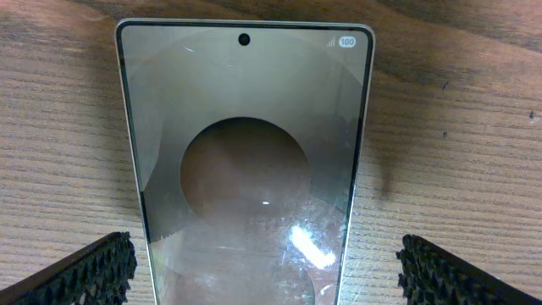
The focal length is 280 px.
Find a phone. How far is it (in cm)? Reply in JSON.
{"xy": [246, 90], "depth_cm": 8.7}
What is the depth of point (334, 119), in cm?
9.1
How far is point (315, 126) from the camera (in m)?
0.09
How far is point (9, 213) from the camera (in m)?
0.11
